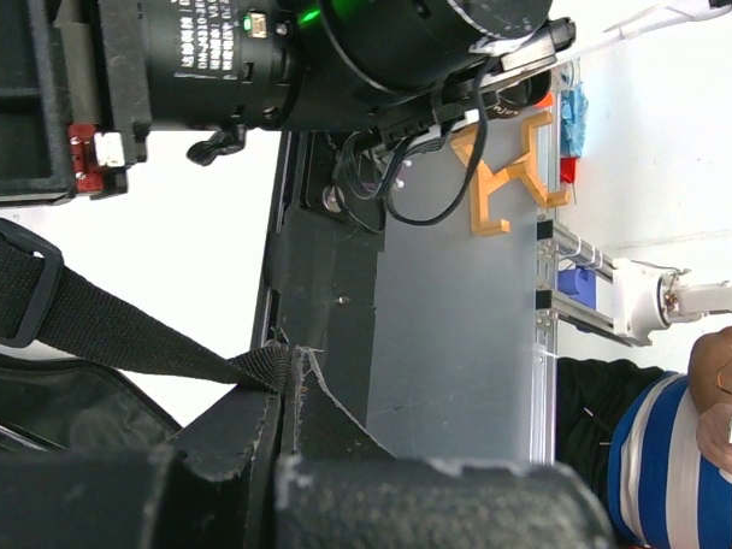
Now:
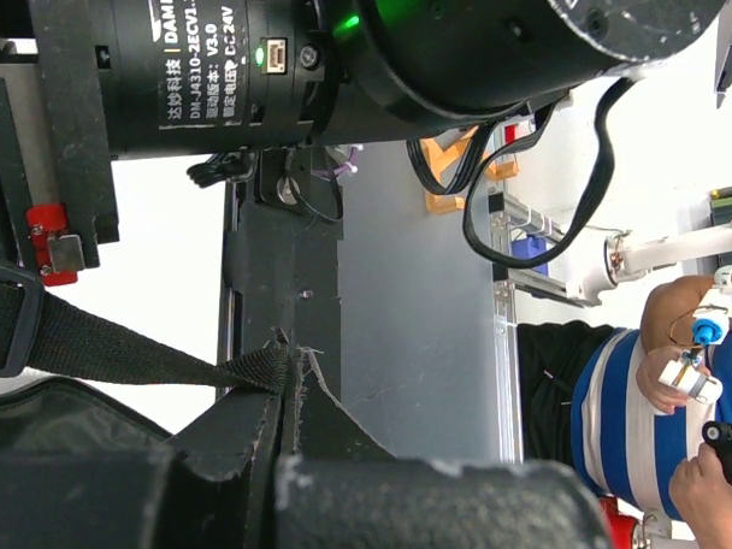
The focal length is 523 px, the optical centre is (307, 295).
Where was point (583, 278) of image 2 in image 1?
[632, 315]
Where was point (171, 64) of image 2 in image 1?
moved
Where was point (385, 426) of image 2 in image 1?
[410, 441]
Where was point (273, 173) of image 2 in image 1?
[321, 181]
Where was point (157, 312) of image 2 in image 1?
[196, 301]
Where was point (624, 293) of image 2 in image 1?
[677, 335]
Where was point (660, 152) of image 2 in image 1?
[731, 194]
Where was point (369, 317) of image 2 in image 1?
[403, 330]
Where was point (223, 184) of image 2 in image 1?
[271, 187]
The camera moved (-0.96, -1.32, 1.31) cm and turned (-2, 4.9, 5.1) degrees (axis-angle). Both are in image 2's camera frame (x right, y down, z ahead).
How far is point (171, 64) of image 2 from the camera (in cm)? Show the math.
In image 1: it moved, so can't triangulate
Estimated depth: about 12.2 cm
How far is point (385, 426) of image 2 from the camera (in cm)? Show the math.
In image 1: (410, 441)
Lens distortion: small
Corrected for the turn = (410, 441) rotated by (2, -4.9, -5.1) degrees = (375, 412)
Disparity in y = 412 - 426 = -14 px
Pixels from centre = 412 - 295 = 117 px
Depth = (focal length * move down - pixels from centre * move ahead) / disparity = (523 * (-1.32) - 117 * 1.31) / (-14) = (-690.36 - 153.27) / (-14) = -843.63 / (-14) = 60.3 cm
